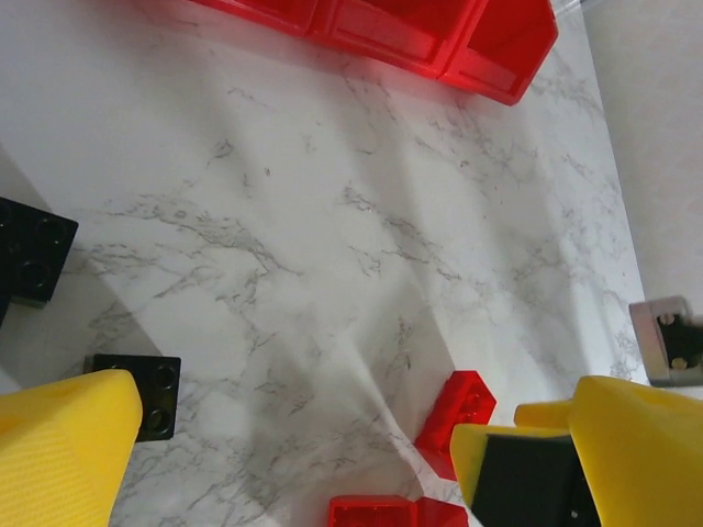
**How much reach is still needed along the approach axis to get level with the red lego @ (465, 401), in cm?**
13.4

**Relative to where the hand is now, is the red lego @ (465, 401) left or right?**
right

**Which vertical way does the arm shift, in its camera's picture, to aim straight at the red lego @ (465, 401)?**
down

